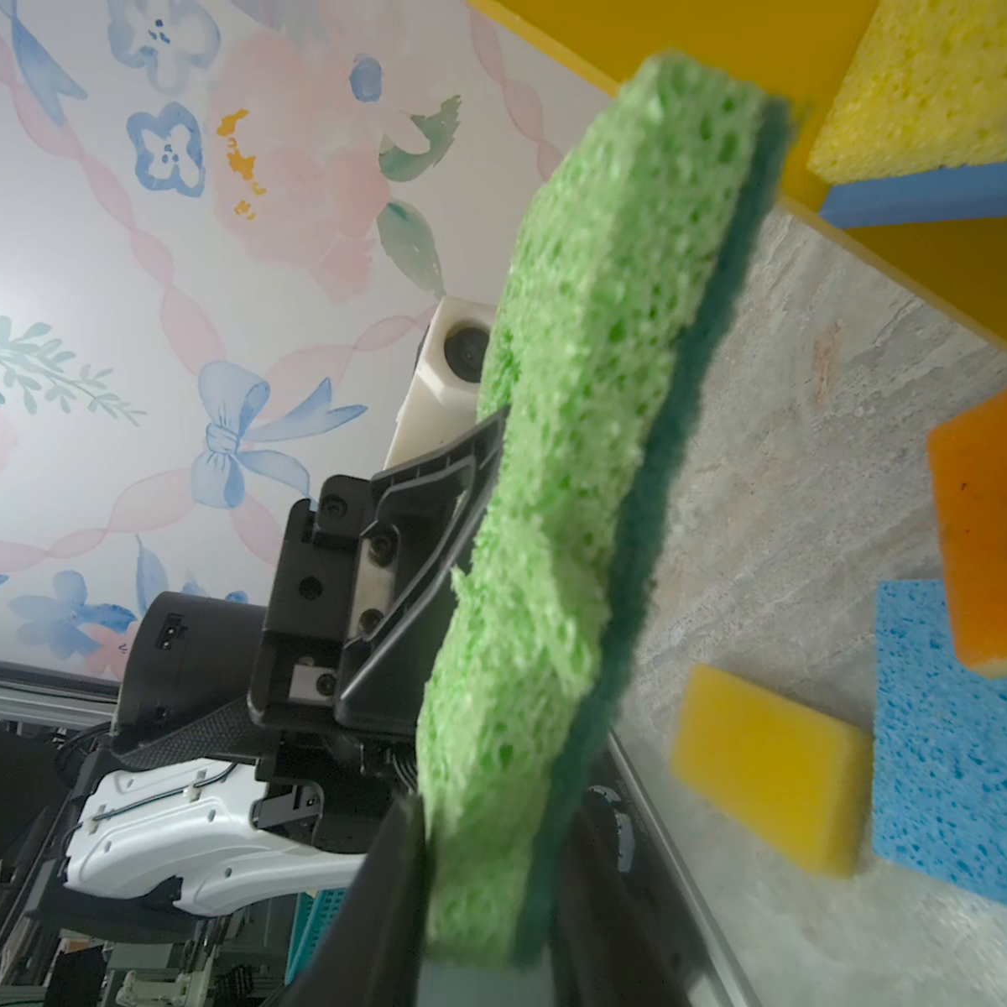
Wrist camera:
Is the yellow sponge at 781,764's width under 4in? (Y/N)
Y
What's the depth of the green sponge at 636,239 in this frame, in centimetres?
6.3cm
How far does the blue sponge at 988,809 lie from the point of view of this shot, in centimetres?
22.5cm
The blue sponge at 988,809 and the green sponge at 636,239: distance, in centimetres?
28.4cm
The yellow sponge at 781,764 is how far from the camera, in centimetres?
29.9cm
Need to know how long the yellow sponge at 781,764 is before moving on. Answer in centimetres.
10.8cm
